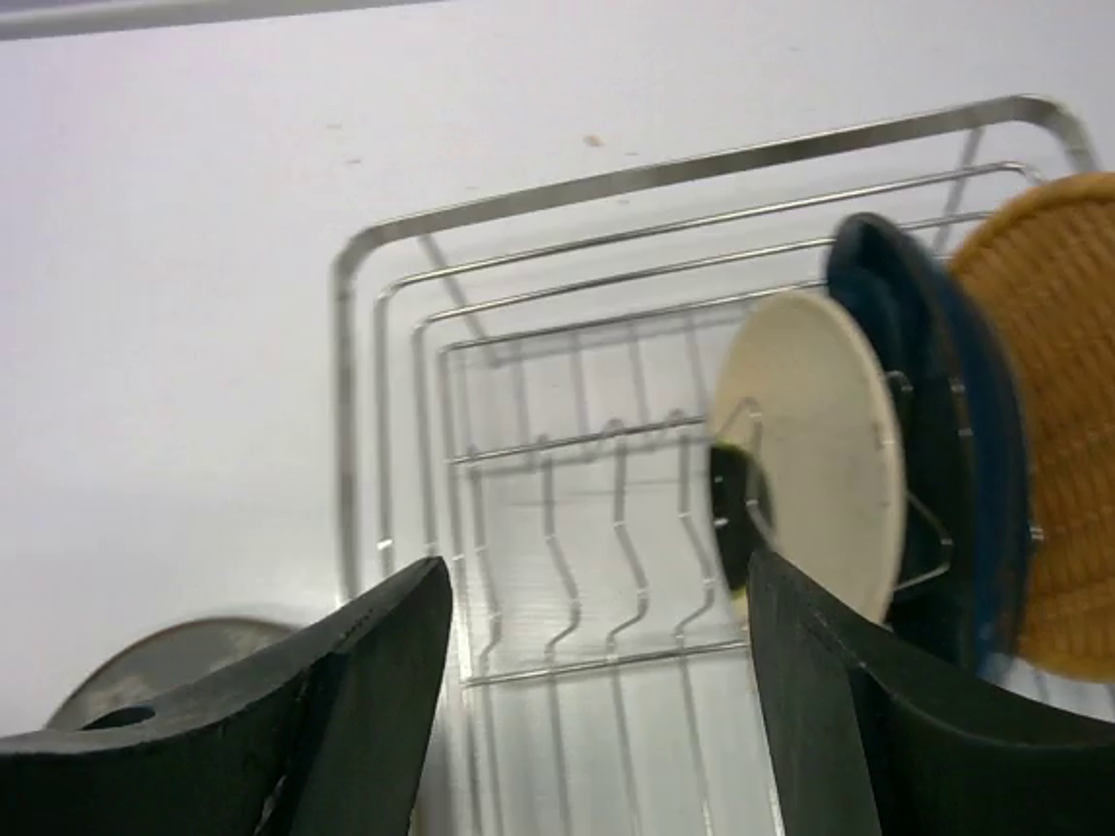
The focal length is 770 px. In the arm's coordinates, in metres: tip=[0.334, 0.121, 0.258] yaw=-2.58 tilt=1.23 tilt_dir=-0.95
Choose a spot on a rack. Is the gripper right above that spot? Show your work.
Rack: pixel (525, 436)
Where the gripper would land: (697, 676)
Offset right in the image ≈ -0.085 m
Offset up in the image ≈ 0.124 m
Image right, in the arm's axes = (cos(yaw), sin(yaw)) = (cos(-2.58), sin(-2.58)) = (-0.846, -0.533)
Image up, in the arm's axes = (-sin(yaw), cos(yaw)) = (0.533, -0.846)
Move = offset right * image right + offset up * image up = -0.085 * (-0.846, -0.533) + 0.124 * (0.533, -0.846) = (0.138, -0.060) m
New position = tip + move = (0.334, 0.121) + (0.138, -0.060) = (0.472, 0.061) m
Length of the move = sqrt(0.138^2 + (-0.060)^2) = 0.150 m
Lined up (within 0.02 m)? 0.150 >= 0.02, so no
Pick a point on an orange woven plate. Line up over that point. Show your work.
Orange woven plate: pixel (1108, 277)
Where the gripper would land: (697, 676)
Offset right in the image ≈ 0.155 m
Offset up in the image ≈ 0.116 m
Image right, in the arm's axes = (cos(yaw), sin(yaw)) = (cos(-2.58), sin(-2.58)) = (-0.846, -0.533)
Image up, in the arm's axes = (-sin(yaw), cos(yaw)) = (0.533, -0.846)
Move = offset right * image right + offset up * image up = 0.155 * (-0.846, -0.533) + 0.116 * (0.533, -0.846) = (-0.069, -0.181) m
New position = tip + move = (0.334, 0.121) + (-0.069, -0.181) = (0.265, -0.060) m
Length of the move = sqrt((-0.069)^2 + (-0.181)^2) = 0.194 m
Lined up before the move (within 0.02 m)? 0.194 >= 0.02, so no
